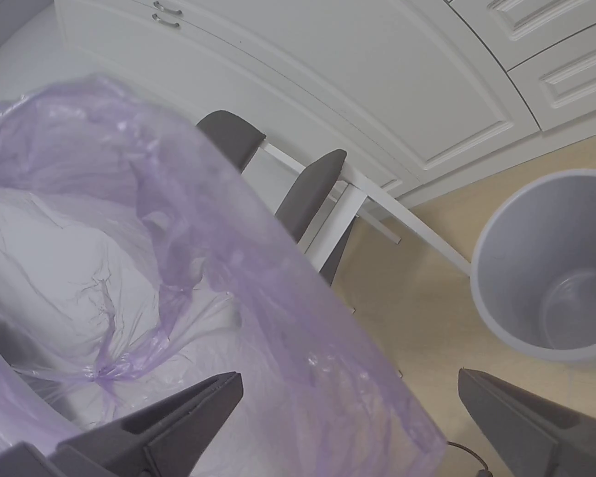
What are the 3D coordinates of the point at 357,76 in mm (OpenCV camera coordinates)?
(130, -401, 512)

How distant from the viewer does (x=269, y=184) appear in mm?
1143

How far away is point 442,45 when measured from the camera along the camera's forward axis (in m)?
0.35

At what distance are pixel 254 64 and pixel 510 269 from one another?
2.527 feet

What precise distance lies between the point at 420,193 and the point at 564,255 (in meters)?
0.57

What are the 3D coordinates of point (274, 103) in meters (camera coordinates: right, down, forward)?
(-0.085, -0.419, 0.702)

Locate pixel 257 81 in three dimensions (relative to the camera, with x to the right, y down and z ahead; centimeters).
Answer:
(-13.6, -46.4, 65.0)

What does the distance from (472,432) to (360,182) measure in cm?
52.0

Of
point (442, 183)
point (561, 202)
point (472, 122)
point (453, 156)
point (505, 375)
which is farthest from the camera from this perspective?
point (442, 183)

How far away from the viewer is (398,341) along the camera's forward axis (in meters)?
0.59

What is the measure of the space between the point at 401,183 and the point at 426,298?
0.41 metres

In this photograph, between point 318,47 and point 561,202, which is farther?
point 318,47

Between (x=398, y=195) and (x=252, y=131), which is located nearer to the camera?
(x=252, y=131)

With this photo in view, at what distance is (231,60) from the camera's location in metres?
0.61

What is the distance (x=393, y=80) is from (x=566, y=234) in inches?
19.16

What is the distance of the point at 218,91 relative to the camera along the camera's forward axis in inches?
29.21

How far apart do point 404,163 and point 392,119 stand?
162 mm

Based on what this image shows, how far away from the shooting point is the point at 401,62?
0.43 meters

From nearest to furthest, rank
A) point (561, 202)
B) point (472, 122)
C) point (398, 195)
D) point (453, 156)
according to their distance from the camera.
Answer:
point (561, 202), point (472, 122), point (453, 156), point (398, 195)

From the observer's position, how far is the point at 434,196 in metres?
0.75

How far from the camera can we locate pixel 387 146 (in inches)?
25.97

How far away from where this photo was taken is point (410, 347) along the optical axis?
1.760ft
